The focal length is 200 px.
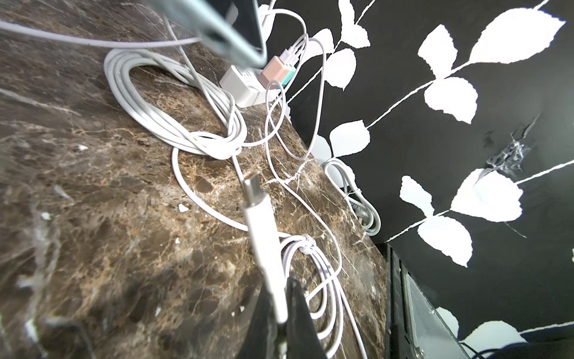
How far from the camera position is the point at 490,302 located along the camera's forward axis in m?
0.389

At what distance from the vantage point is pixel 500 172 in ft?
1.159

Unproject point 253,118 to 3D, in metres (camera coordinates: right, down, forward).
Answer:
(-0.046, -0.082, 0.319)

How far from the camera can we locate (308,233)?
0.251m

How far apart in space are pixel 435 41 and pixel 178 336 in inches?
20.45

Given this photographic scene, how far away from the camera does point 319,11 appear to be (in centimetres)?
43.7

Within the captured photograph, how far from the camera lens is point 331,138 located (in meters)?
0.467

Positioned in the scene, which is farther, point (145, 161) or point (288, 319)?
point (145, 161)

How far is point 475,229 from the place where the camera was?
1.252 feet

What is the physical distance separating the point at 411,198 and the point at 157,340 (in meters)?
0.461

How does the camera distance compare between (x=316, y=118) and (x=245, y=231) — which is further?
(x=316, y=118)

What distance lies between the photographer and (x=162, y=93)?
204mm

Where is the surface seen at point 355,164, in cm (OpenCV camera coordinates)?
(16.5, -2.2, 45.4)

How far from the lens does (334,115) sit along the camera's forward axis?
45.7 cm

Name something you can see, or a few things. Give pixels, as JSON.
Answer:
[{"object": "charging cable plug", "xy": [259, 211]}]

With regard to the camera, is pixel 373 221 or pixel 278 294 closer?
pixel 278 294

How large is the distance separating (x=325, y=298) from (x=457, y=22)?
1.536 feet

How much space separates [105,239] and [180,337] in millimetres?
63
